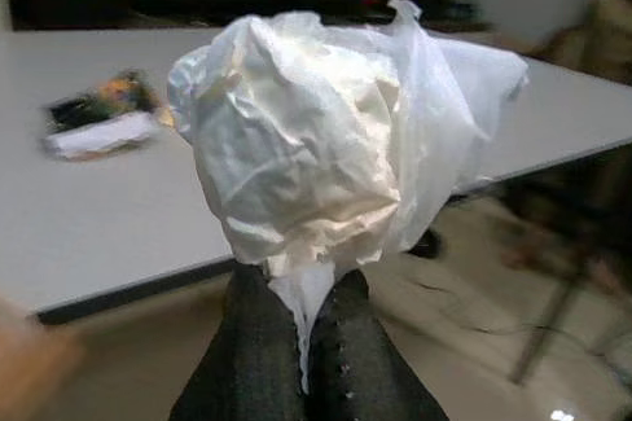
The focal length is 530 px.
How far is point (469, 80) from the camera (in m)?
0.096
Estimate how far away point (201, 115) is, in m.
0.088
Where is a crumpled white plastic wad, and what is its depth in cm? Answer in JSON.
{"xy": [317, 136], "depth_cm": 8.1}
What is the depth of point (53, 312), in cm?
27.0
